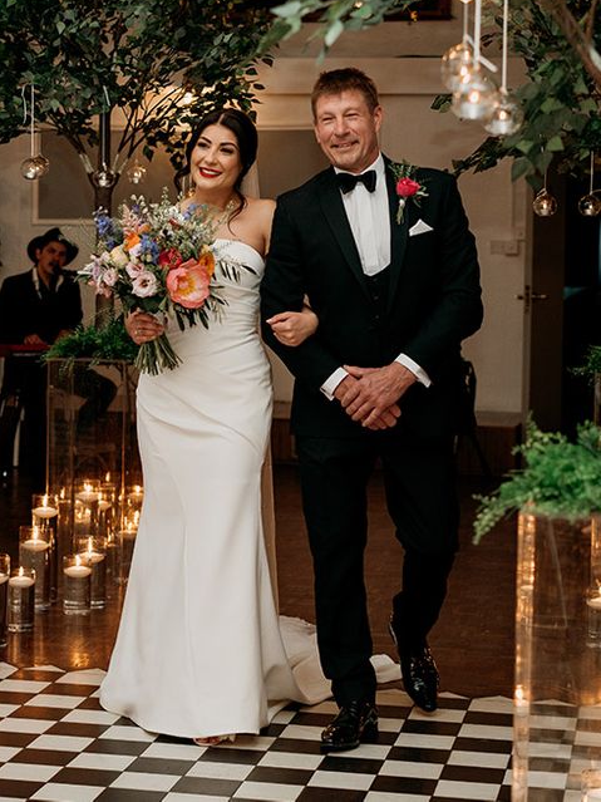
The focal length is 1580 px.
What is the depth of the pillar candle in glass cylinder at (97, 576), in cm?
702.3
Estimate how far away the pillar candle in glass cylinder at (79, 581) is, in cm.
686.7
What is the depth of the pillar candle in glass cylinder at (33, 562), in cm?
702.0
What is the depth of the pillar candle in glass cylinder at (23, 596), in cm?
652.3
